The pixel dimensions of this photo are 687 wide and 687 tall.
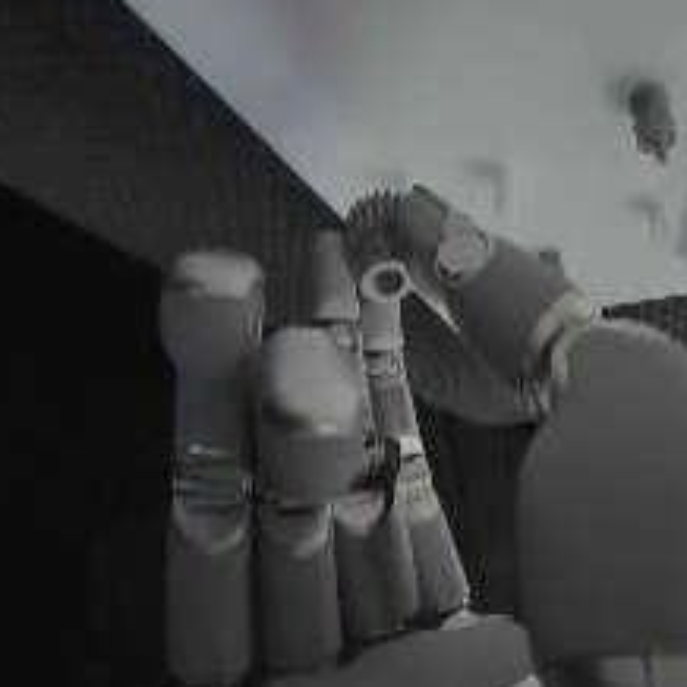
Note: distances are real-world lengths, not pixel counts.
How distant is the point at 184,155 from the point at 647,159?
0.186m

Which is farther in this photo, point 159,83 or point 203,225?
point 203,225

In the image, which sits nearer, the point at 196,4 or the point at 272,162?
the point at 196,4

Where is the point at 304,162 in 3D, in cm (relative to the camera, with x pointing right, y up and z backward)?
(-1.7, 5.7, -16.6)

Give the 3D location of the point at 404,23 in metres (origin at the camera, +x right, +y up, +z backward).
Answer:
(0.013, 0.072, -0.108)

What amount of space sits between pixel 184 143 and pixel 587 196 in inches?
6.63

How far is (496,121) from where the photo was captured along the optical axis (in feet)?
0.436

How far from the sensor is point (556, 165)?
0.145m

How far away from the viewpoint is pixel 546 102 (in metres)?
0.121

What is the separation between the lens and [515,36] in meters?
0.103

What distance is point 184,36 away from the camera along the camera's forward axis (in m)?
0.118

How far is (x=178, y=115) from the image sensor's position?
15.1cm

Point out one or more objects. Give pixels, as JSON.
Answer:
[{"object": "small toothed gear", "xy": [433, 297]}]

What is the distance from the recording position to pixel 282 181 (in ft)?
0.602

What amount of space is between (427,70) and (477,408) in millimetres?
498

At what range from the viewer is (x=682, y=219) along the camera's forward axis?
0.497ft

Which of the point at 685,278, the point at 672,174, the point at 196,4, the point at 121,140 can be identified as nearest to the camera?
the point at 196,4

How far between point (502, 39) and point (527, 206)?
0.079 m
